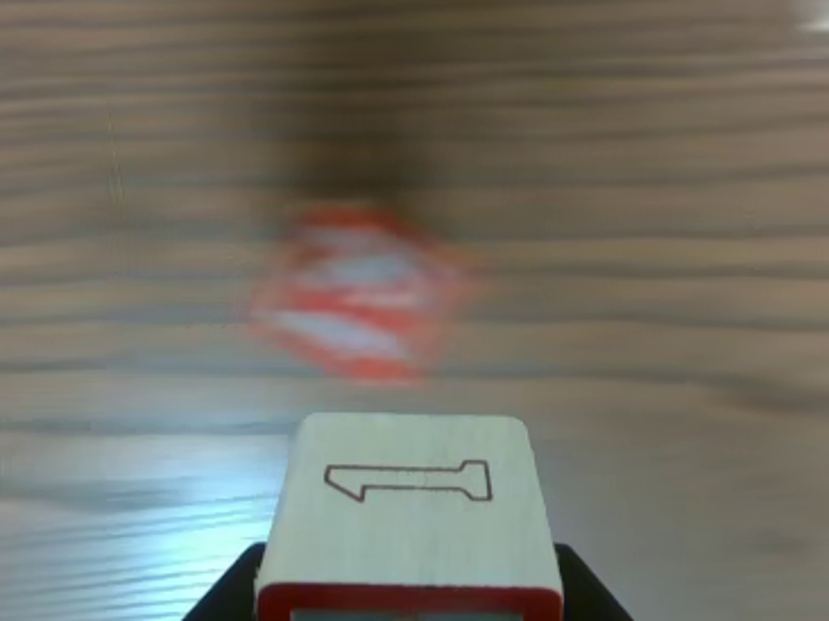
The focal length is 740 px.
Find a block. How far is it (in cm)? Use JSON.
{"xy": [408, 583], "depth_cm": 6.7}
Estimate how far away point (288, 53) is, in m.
0.174
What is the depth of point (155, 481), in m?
0.185
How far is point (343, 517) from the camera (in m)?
0.075
